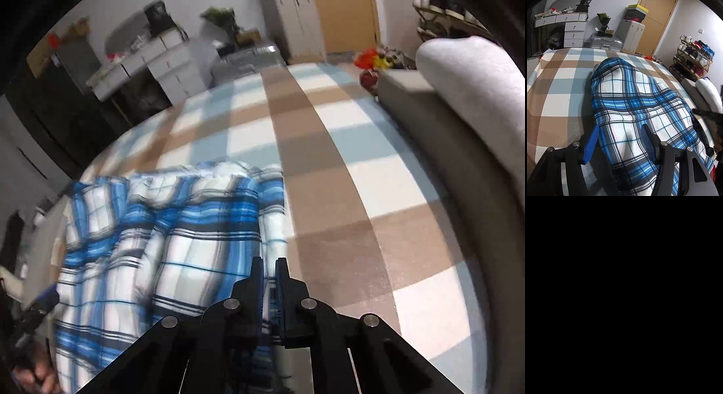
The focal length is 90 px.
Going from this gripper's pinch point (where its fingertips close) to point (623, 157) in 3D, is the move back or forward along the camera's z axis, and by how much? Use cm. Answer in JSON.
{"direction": "back", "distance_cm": 2.6}

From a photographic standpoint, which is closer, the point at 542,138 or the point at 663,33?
the point at 542,138

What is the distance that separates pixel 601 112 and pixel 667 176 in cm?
11.8

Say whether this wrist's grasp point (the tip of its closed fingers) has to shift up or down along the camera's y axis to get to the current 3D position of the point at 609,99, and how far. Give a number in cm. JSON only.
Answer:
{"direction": "up", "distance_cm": 4.0}

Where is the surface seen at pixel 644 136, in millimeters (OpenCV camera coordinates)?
(23, 44, 101)

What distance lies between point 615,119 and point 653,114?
0.249 ft

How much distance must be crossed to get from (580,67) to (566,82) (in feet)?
0.301

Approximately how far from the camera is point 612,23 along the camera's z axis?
143.9 centimetres

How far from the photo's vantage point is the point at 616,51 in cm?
128.4

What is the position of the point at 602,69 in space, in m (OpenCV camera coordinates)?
(-0.050, -0.064, 0.199)

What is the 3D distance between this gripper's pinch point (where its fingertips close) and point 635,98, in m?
0.069

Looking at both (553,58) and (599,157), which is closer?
(599,157)

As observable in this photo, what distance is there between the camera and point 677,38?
1608mm

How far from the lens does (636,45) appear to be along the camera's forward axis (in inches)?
59.84

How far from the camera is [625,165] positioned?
96 millimetres

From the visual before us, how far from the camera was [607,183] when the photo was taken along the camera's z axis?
0.312ft

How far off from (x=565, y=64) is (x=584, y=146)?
0.991 feet

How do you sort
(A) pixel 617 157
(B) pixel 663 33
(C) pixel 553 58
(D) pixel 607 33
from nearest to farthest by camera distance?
(A) pixel 617 157
(C) pixel 553 58
(D) pixel 607 33
(B) pixel 663 33

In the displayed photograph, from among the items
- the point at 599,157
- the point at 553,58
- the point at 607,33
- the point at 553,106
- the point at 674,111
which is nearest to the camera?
the point at 599,157

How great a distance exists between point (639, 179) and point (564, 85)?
24.8 cm

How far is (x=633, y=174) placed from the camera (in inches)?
3.52

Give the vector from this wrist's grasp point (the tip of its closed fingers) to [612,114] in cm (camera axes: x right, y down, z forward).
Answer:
(-1.1, -1.7, 0.7)

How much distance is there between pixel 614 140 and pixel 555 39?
5.880 feet

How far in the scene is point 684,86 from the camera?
1.509ft

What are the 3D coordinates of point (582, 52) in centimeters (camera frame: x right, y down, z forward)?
(-19.3, -21.3, 36.5)

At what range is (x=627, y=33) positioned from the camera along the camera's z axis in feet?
4.275

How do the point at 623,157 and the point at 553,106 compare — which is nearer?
the point at 623,157
